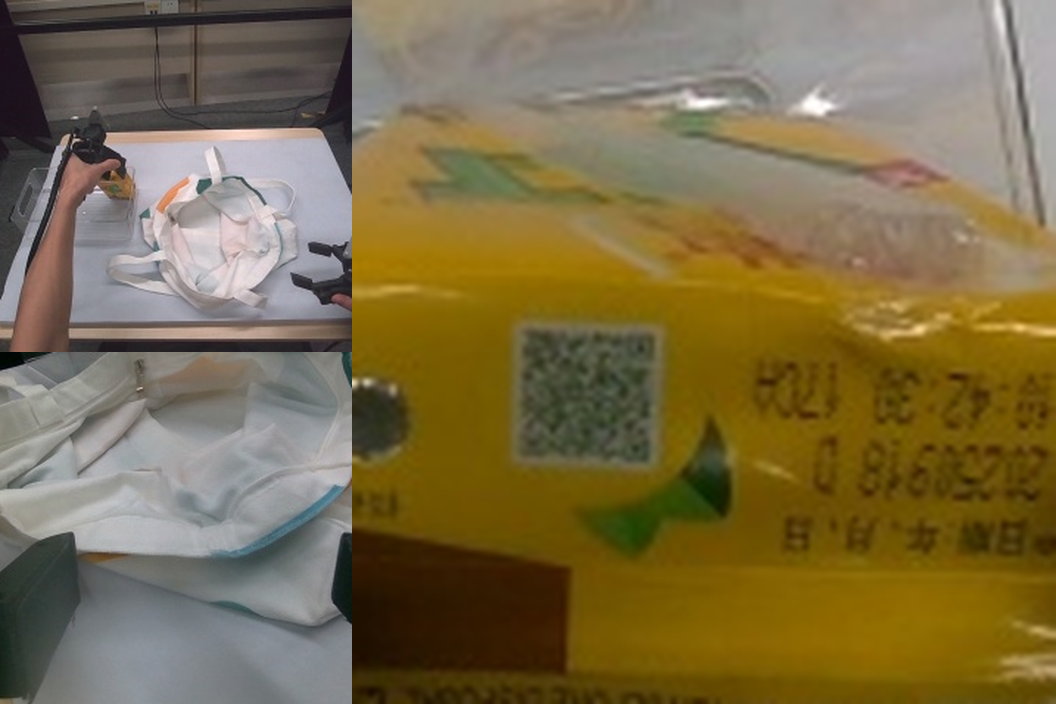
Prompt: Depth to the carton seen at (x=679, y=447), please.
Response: Around 3 inches

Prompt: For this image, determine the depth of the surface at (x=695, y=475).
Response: Around 3 inches

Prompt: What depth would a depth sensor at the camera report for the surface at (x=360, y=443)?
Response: Around 3 inches

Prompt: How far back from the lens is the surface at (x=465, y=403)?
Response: Around 3 inches

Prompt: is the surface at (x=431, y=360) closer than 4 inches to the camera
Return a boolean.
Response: True

